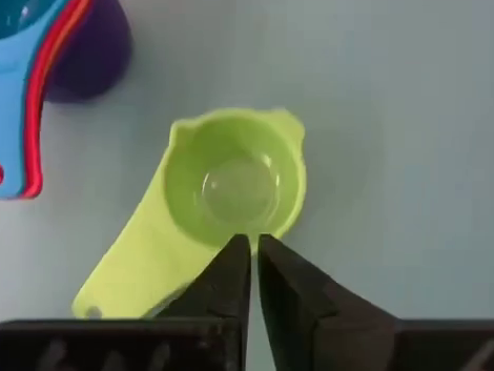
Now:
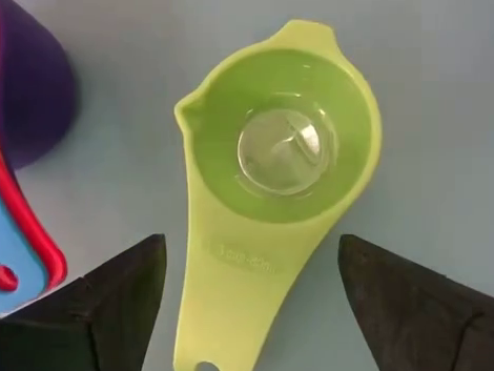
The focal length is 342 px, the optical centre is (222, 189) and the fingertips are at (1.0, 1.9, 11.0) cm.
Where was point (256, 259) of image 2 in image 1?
[164, 255]
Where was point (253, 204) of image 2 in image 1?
[190, 215]
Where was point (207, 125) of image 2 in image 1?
[191, 147]
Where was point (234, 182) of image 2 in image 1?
[190, 194]
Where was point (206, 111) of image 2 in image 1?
[195, 138]
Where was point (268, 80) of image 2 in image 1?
[253, 140]
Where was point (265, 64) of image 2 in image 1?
[253, 129]
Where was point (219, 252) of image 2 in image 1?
[147, 236]
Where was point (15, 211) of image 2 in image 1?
[27, 131]
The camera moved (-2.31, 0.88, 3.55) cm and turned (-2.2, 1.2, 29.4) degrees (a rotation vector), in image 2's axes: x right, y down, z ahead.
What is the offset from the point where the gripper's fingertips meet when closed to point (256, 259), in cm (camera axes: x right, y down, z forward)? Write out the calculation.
In image 1: (164, 255)
Lens distortion: small
Without the rotation = (164, 255) rotated by (2.2, -1.2, -29.4) degrees = (194, 264)
Shift in x = 194 - 256 = -62 px
Pixels from centre = 194 - 222 = -28 px
Depth = (focal length * move right - pixels from centre * move ahead) / shift = (342 * (-2.31) - (-28) * 3.55) / (-62) = (-790.02 - (-99.4)) / (-62) = -690.62 / (-62) = 11.1 cm
Right of the camera = (x - centre x) * depth / focal length = (256 - 222) * 11.1 / 342 = 1.1 cm
Down from the camera = (y - centre y) * depth / focal length = (259 - 189) * 11.1 / 342 = 2.3 cm
Offset = (right, down, depth) - fingertips = (1.1, 2.3, 11.1) - (1.0, 1.9, 11.0) = (0.1, 0.4, 0.1) cm
Is that point where the fingertips would close? yes
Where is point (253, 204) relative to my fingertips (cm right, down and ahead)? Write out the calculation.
In image 1: (190, 215)
Lens distortion: small
Without the rotation = (190, 215) rotated by (2.2, -1.2, -29.4) degrees = (197, 217)
Shift in x = 197 - 253 = -56 px
Pixels from centre = 197 - 222 = -25 px
Depth = (focal length * move right - pixels from centre * move ahead) / shift = (342 * (-2.31) - (-25) * 3.55) / (-56) = (-790.02 - (-88.75)) / (-56) = -701.27 / (-56) = 12.5 cm
Right of the camera = (x - centre x) * depth / focal length = (253 - 222) * 12.5 / 342 = 1.1 cm
Down from the camera = (y - centre y) * depth / focal length = (204 - 189) * 12.5 / 342 = 0.5 cm
Offset = (right, down, depth) - fingertips = (1.1, 0.5, 12.5) - (1.0, 1.9, 11.0) = (0.1, -1.4, 1.5) cm
Is that point where the fingertips would close? no
